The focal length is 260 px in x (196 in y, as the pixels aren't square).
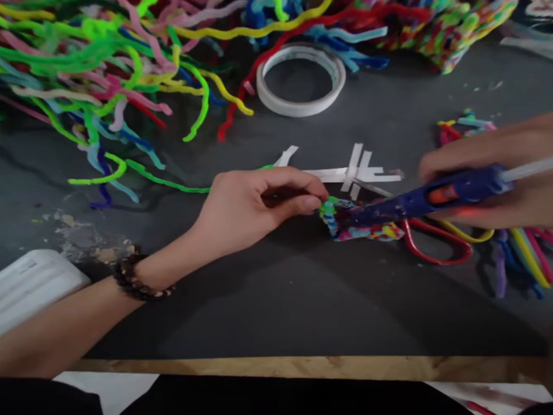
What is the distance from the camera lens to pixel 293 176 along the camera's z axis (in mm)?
229

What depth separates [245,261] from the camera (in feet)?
0.86

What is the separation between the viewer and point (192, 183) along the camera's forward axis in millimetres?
284

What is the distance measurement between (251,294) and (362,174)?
20.8cm

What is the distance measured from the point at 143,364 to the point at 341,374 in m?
0.21

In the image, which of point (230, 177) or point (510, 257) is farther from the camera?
point (510, 257)

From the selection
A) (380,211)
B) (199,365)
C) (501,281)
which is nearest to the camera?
(380,211)

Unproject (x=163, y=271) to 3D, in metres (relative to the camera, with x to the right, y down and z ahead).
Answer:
(-0.095, 0.071, 0.203)

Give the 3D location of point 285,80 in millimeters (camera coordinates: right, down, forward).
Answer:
(7, -177, 316)

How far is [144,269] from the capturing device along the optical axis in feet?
0.66

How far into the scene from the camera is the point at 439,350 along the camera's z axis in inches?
10.21

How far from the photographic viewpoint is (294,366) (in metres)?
0.24

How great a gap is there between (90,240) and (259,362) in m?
0.25

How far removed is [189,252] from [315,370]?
0.22 metres

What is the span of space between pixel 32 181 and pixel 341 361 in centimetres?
42.1

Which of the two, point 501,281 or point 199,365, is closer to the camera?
point 199,365

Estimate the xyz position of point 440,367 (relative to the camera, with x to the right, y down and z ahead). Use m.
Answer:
(0.177, 0.227, 0.255)

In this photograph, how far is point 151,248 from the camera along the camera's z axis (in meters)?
0.26

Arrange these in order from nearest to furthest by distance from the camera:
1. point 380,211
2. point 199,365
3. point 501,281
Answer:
point 380,211 < point 199,365 < point 501,281

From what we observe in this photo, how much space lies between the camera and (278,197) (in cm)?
25.2

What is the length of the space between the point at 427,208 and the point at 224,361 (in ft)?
0.88

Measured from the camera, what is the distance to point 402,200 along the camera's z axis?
7.29 inches
